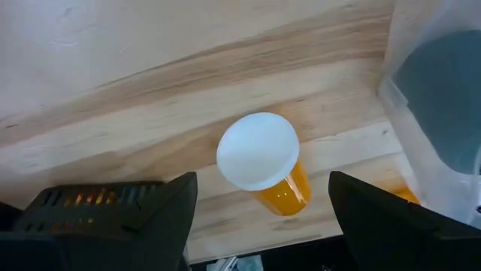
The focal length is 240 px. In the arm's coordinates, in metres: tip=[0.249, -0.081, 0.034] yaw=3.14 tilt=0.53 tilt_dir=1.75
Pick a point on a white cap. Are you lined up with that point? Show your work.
White cap: pixel (257, 151)
Spot straight below the gripper: (256, 133)
Offset right in the image: about 0.000 m
Offset up in the image: about -0.005 m
Image right, in the arm's axes = (cos(yaw), sin(yaw)) = (cos(3.14), sin(3.14)) = (-1.000, 0.002)
Image up, in the arm's axes = (-sin(yaw), cos(yaw)) = (-0.002, -1.000)
Move = offset right * image right + offset up * image up = 0.000 * (-1.000, 0.002) + (-0.005) * (-0.002, -1.000) = (0.000, 0.005) m
Target = tip + move = (0.249, -0.081) + (0.000, 0.005) = (0.249, -0.076) m
Length of the move = sqrt(0.000^2 + 0.005^2) = 0.005 m
Lined up (within 0.02 m)? 0.005 < 0.02, so yes
